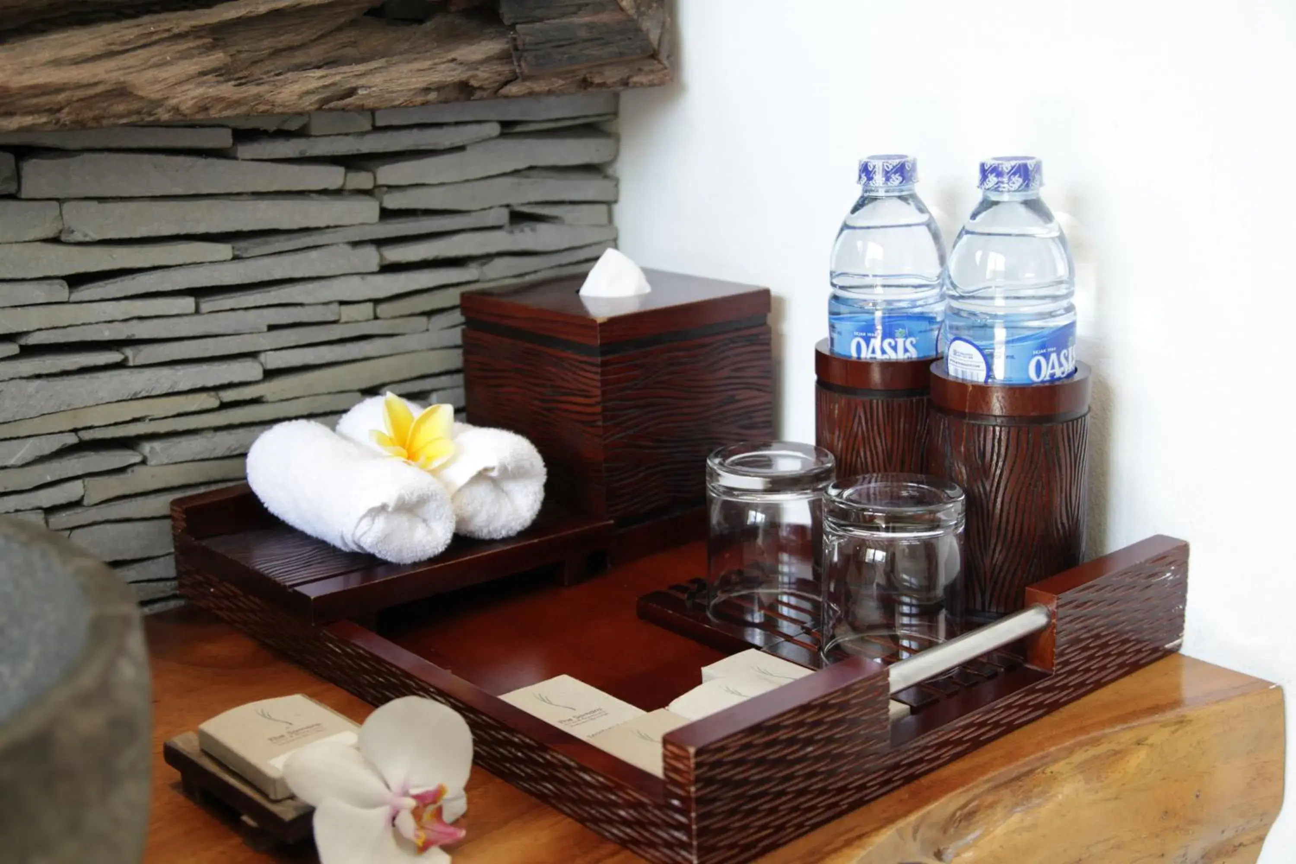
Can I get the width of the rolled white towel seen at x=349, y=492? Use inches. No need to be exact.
2 inches
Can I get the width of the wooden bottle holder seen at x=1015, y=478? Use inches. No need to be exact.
3 inches
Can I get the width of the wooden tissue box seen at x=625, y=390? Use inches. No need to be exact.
7 inches
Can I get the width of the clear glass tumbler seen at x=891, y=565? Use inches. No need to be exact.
3 inches
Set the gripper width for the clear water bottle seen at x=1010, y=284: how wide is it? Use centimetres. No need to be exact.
6 centimetres
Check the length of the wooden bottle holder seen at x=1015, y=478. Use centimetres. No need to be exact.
11 centimetres
